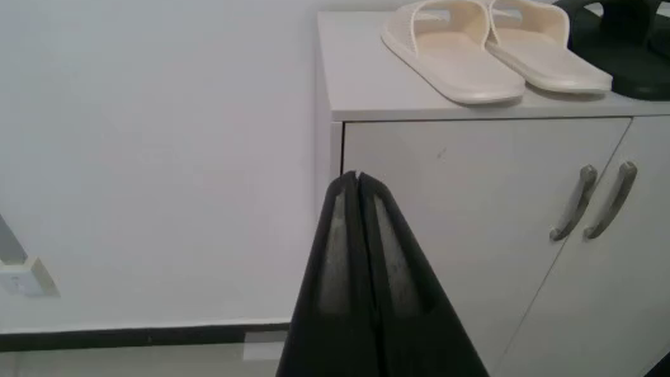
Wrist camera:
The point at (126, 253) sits 26.9 in from the camera.
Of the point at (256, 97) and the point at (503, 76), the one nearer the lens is the point at (503, 76).
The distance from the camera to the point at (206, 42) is 19.8 in.
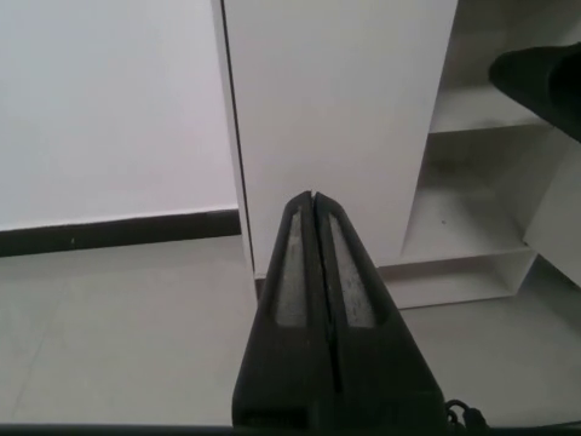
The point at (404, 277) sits 27.4 in from the camera.
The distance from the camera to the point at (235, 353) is 24.2 in.
